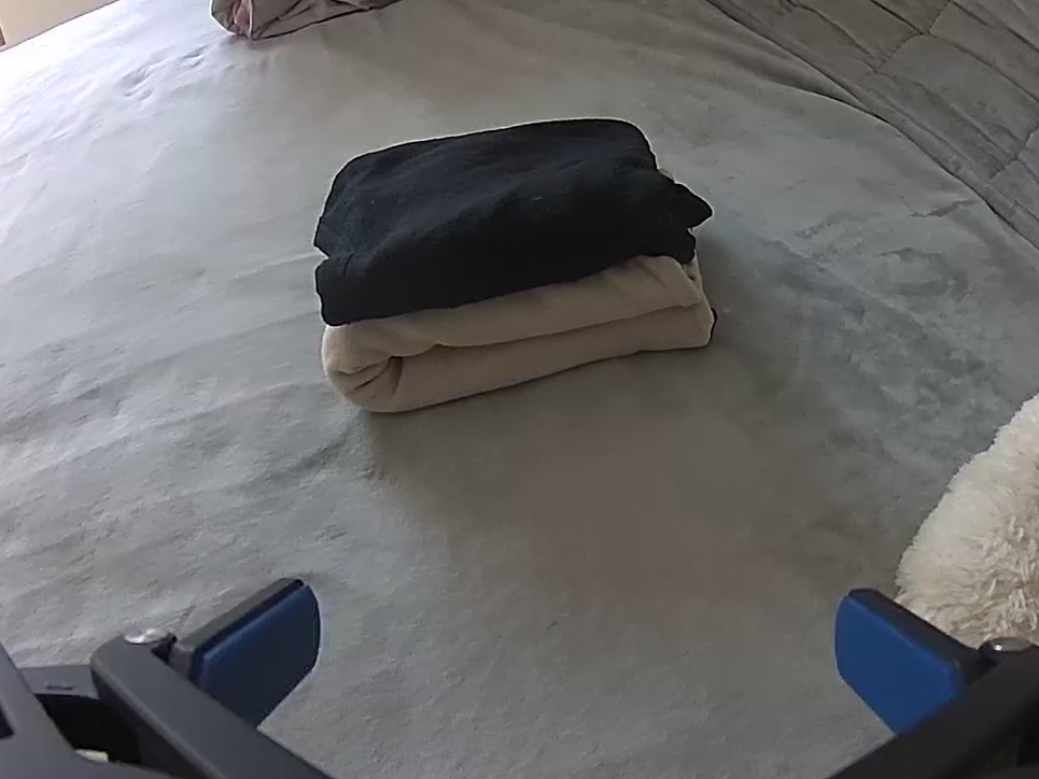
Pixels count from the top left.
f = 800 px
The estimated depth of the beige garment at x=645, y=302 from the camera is 36.3 cm.
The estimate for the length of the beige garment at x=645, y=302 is 18.2 cm.
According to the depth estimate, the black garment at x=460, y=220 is 34.2 cm from the camera.
